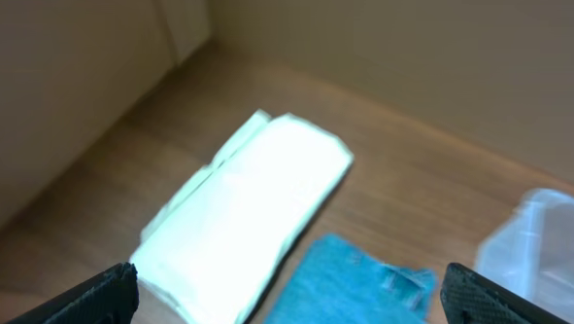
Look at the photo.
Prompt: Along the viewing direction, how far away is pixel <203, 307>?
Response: 376 mm

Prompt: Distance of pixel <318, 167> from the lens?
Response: 494 mm

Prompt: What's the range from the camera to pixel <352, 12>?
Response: 501 mm

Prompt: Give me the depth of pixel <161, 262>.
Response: 399 mm

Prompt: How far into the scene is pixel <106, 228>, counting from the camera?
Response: 469 mm

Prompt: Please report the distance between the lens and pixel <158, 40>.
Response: 580 mm

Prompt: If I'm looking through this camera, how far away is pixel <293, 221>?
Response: 444 mm

